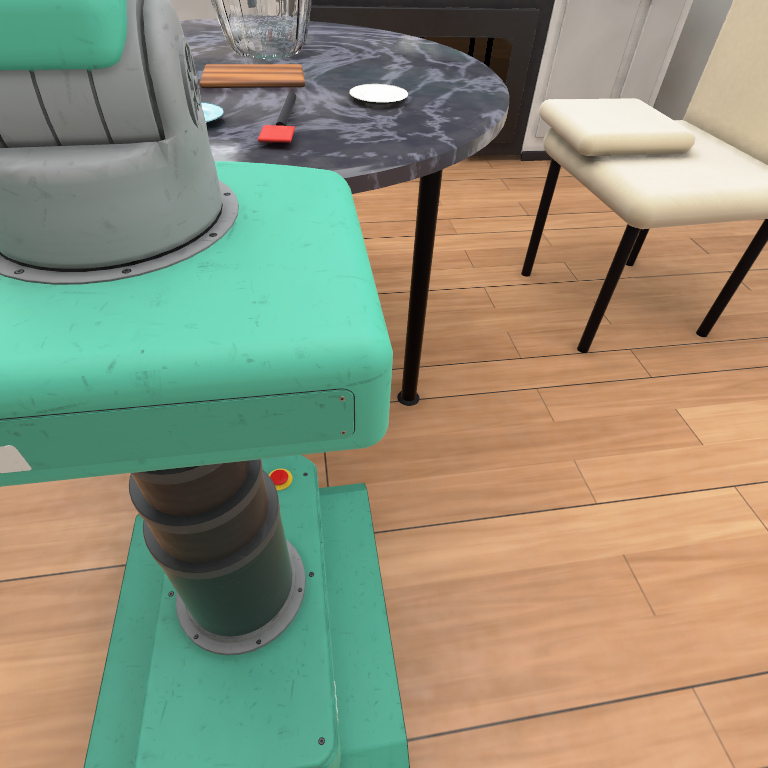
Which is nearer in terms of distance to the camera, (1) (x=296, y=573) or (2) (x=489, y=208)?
(1) (x=296, y=573)

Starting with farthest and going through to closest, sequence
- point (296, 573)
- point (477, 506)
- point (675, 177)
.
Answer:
point (675, 177) → point (477, 506) → point (296, 573)

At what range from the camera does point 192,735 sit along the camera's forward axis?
2.144ft

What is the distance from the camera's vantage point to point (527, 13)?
2197mm

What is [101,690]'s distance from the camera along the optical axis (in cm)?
77.9

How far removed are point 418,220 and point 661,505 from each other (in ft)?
2.889

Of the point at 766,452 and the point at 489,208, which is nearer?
the point at 766,452

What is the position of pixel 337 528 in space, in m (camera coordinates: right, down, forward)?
(-0.091, 0.284, 0.987)

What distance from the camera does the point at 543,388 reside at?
4.821 feet

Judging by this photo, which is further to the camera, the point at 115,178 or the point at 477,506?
the point at 477,506

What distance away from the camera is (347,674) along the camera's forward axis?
2.646ft

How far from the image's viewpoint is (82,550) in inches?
42.23

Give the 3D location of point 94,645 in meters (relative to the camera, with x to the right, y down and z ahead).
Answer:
(-0.544, 0.491, 0.943)

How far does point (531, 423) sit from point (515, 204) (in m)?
1.344

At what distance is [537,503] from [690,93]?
2.748 metres

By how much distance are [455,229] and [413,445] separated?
1180mm

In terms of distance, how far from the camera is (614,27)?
2294mm

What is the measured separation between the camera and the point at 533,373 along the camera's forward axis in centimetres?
151.3

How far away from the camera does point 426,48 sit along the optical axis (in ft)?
4.123

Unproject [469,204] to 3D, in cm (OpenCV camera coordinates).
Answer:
(39.2, -82.2, 229.8)

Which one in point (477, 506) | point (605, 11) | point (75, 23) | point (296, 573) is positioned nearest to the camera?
point (75, 23)

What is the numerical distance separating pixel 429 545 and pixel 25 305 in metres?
0.957

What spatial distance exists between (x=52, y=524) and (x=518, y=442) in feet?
3.678
